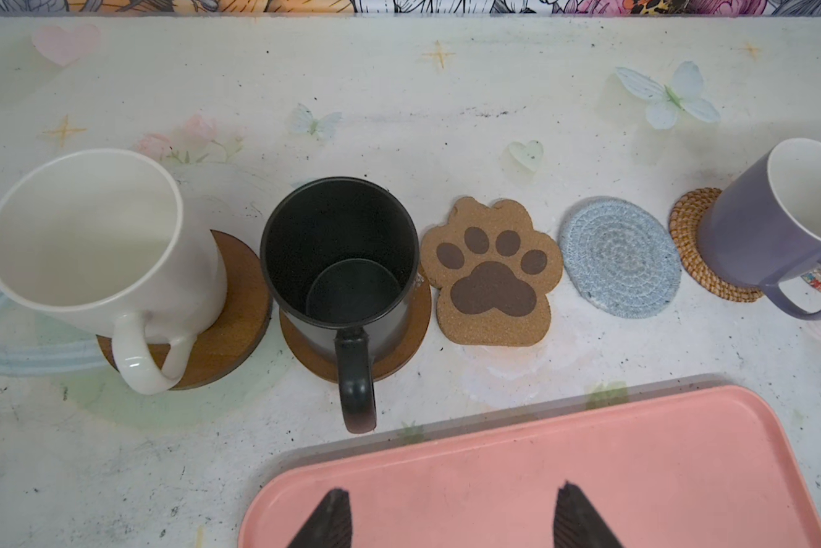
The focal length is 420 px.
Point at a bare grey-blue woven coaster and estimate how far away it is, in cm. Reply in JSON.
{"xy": [619, 255], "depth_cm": 35.5}
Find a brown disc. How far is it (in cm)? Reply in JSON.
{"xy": [241, 316], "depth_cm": 28.8}
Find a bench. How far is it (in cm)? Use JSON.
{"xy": [327, 86], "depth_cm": 38.8}
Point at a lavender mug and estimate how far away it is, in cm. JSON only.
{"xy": [787, 227], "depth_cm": 28.7}
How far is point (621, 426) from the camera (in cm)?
30.5
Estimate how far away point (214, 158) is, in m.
0.345
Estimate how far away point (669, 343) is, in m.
0.338
